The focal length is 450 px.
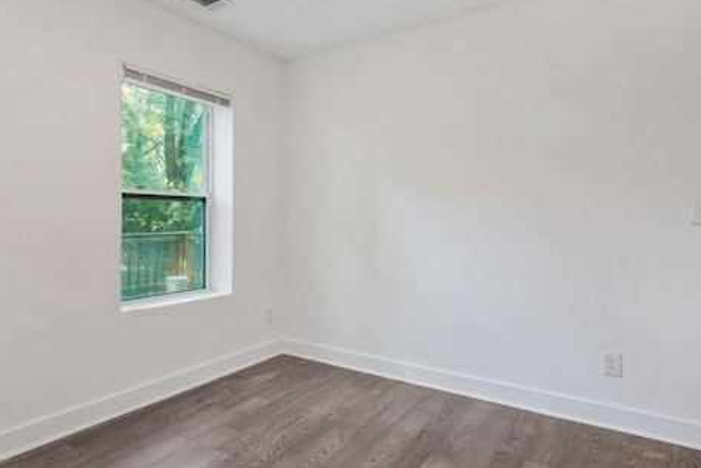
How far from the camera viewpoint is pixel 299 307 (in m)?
3.68

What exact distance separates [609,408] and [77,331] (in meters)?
2.90

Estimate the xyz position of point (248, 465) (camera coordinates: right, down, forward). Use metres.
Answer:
(-0.48, 1.07, 2.06)

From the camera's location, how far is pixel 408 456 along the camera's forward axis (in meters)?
2.22

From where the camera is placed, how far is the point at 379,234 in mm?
3294

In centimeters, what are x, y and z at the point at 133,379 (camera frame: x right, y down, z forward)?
(-130, 87, 259)

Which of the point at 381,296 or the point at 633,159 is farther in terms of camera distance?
the point at 381,296

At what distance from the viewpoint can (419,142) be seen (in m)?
3.12

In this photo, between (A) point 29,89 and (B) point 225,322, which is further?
(B) point 225,322

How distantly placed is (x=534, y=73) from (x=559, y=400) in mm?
1910

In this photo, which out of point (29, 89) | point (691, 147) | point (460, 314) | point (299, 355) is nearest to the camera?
point (29, 89)

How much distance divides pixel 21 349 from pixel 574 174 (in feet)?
10.0

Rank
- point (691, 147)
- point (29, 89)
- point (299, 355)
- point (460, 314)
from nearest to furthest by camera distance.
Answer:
point (29, 89), point (691, 147), point (460, 314), point (299, 355)

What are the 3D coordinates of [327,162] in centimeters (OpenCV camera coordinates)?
(-20, -57, 350)

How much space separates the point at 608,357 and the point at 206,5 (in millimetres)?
3084

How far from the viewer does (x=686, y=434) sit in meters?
2.44

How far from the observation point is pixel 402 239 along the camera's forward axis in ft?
10.5

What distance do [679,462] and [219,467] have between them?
2134mm

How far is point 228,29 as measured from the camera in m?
3.00

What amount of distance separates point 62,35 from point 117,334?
166 centimetres

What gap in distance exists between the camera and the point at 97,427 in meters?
2.33

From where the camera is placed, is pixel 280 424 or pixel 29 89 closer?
pixel 29 89

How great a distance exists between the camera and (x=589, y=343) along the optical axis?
8.66 ft
